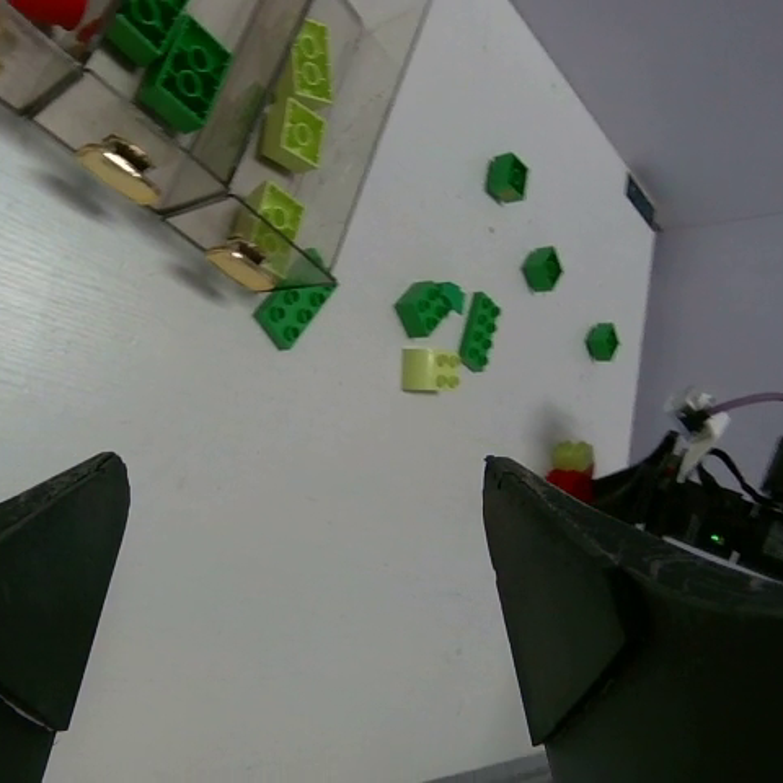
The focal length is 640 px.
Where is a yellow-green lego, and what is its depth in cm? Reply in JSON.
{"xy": [429, 371], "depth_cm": 49.2}
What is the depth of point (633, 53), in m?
0.63
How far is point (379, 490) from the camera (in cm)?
48.1
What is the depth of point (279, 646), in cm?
41.7
